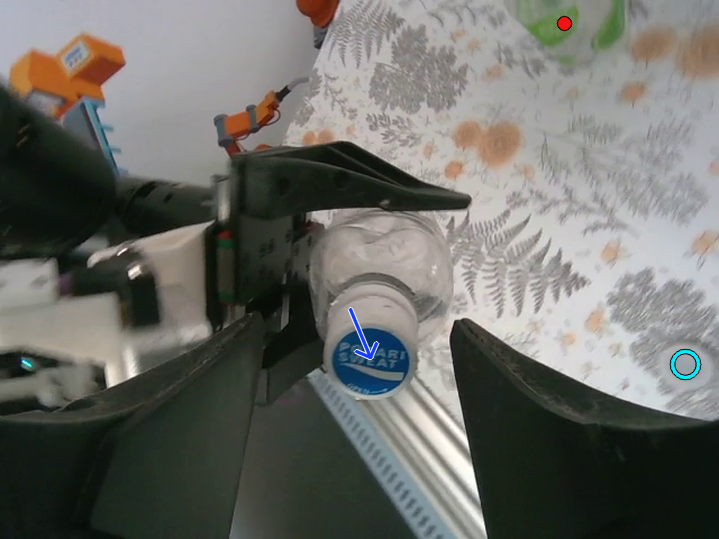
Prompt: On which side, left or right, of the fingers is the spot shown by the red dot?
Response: Right

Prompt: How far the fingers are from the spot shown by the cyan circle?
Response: 29.8 centimetres

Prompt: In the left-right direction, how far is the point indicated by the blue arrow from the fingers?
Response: Right by 0.4 centimetres

